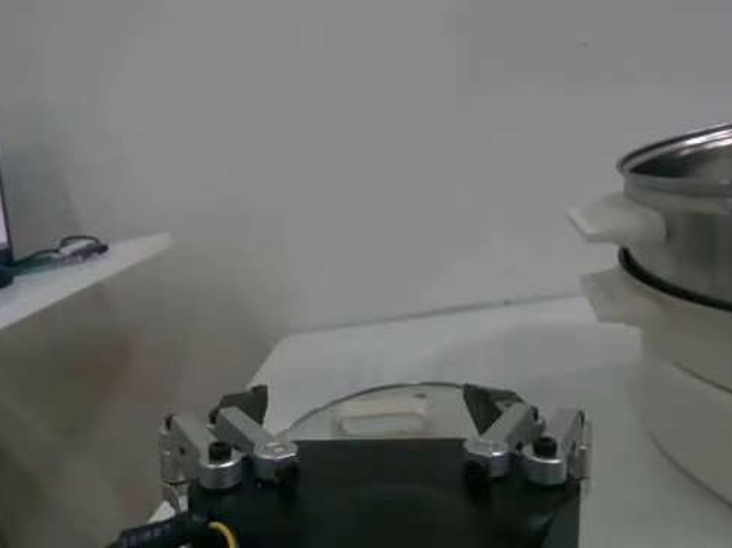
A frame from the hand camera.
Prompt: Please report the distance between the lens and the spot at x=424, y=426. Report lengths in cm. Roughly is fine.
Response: ~39 centimetres

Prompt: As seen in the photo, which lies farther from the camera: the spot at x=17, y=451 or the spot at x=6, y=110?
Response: the spot at x=17, y=451

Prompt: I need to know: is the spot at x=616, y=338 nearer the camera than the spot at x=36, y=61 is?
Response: yes

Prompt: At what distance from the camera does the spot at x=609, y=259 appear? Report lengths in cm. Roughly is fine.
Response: ~69 centimetres

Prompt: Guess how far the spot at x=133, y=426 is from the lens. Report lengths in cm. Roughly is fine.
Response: ~91 centimetres

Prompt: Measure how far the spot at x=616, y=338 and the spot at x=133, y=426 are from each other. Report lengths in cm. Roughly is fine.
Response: ~84 centimetres

